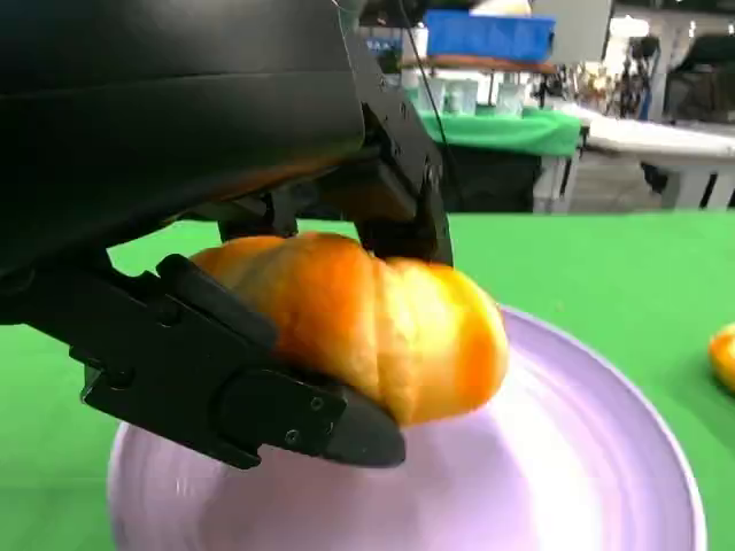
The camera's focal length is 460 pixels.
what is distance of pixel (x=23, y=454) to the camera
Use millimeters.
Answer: 176 millimeters
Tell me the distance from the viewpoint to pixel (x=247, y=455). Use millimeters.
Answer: 97 millimeters
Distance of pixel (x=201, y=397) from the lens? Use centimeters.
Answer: 9.0 centimeters
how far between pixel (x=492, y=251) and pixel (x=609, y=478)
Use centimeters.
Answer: 28.5 centimeters
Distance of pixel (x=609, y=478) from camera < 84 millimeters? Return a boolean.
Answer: false
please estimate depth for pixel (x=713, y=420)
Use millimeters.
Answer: 210 millimeters
